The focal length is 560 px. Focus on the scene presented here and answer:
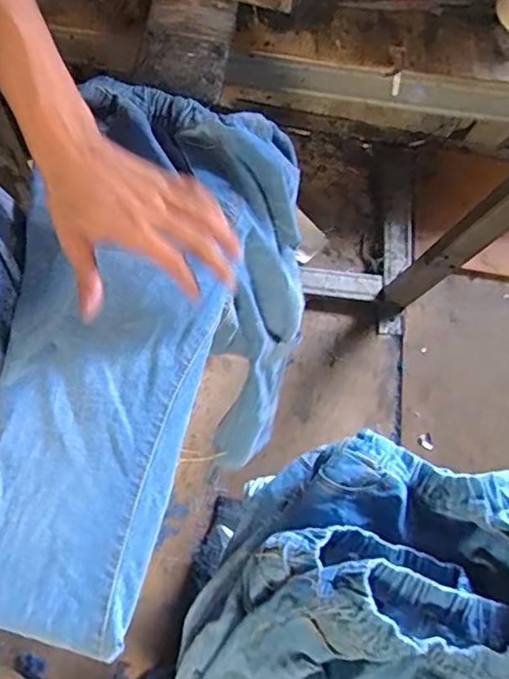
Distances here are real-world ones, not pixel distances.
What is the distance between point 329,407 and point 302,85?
0.87 m

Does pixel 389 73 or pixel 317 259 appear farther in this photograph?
pixel 317 259

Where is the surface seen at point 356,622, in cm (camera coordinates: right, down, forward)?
(11.4, 32.2, 69.0)

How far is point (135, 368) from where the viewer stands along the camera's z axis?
0.48m

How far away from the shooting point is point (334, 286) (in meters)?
1.40

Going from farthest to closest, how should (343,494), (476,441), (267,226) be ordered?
(476,441), (343,494), (267,226)

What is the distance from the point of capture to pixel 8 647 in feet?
3.93

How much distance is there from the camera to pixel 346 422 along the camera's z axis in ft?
4.63

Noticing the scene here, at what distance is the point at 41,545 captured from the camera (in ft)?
1.46

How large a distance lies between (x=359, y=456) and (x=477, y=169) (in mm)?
956

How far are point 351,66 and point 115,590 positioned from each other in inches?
23.29

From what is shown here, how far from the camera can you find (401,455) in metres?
0.81

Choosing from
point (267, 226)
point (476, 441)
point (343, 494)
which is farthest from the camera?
point (476, 441)

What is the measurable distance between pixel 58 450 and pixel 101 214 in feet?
0.65

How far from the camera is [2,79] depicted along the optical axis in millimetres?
392

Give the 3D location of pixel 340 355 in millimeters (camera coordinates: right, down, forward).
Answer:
(207, 35, 1415)

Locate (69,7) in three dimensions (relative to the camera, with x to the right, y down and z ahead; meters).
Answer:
(-0.220, -0.396, 0.620)

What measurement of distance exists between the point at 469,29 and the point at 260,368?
0.47 metres

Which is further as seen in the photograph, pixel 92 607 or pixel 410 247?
pixel 410 247

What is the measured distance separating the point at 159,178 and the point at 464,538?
1.958ft

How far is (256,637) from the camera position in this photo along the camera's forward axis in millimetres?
792

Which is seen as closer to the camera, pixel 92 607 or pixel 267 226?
pixel 92 607

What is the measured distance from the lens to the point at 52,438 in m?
0.46
